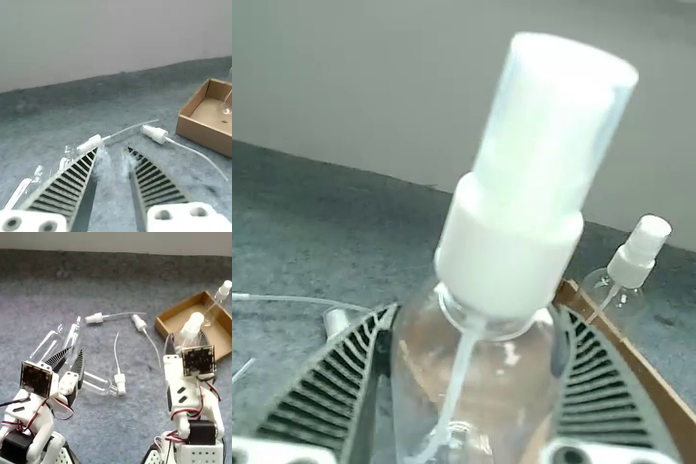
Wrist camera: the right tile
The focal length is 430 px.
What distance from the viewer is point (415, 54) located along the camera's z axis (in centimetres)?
42.5

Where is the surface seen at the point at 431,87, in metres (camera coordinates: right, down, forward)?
(-0.033, -0.147, 0.443)

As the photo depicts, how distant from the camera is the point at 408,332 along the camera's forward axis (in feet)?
0.332

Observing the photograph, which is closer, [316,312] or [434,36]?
[316,312]

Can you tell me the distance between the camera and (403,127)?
1.543ft

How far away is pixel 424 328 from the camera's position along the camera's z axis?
0.096 meters

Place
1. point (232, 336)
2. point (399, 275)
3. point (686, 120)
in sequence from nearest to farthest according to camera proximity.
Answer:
point (232, 336) → point (399, 275) → point (686, 120)

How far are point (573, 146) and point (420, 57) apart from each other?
394 mm

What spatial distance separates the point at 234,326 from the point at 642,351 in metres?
0.326

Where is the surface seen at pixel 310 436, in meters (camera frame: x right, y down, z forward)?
(-0.027, 0.036, 0.077)

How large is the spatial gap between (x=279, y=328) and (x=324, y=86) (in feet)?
0.854

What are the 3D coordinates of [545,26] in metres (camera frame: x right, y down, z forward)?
(0.074, -0.187, 0.402)

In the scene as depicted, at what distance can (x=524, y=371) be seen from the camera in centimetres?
9.2

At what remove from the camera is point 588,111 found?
0.219ft

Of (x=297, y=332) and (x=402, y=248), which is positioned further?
(x=402, y=248)

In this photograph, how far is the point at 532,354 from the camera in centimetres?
9.3

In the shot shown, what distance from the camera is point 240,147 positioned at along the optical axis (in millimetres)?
484

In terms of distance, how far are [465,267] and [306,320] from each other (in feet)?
0.909

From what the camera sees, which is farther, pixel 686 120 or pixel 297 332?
pixel 686 120

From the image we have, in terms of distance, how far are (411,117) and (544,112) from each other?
41.5 centimetres

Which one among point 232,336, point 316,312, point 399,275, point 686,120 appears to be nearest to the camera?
point 232,336

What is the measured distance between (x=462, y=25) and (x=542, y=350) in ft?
1.249

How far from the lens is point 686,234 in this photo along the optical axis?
20.52 inches
